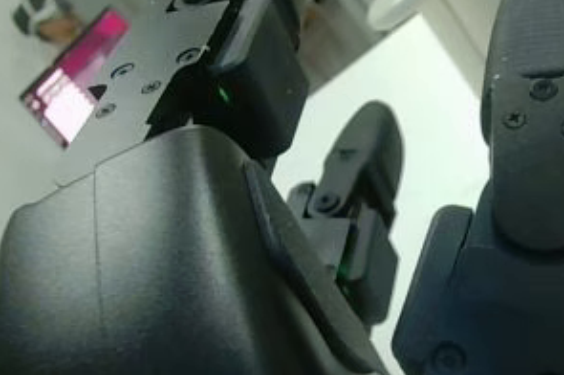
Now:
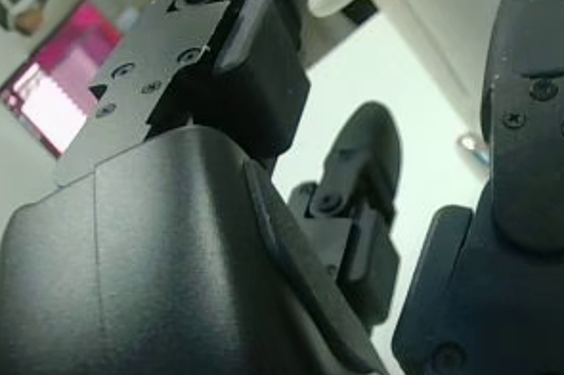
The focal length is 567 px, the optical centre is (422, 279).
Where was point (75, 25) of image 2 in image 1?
[99, 33]
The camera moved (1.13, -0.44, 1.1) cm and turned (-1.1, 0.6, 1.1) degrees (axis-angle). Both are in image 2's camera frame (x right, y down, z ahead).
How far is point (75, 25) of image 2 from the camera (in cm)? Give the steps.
In image 1: (99, 33)
Lens distortion: small
Without the rotation = (99, 33) rotated by (1.1, -0.6, -1.1) degrees = (83, 25)
Shift in x = 83 - 75 = 8 px, too small to triangulate
Estimated depth ≈ 105.5 cm
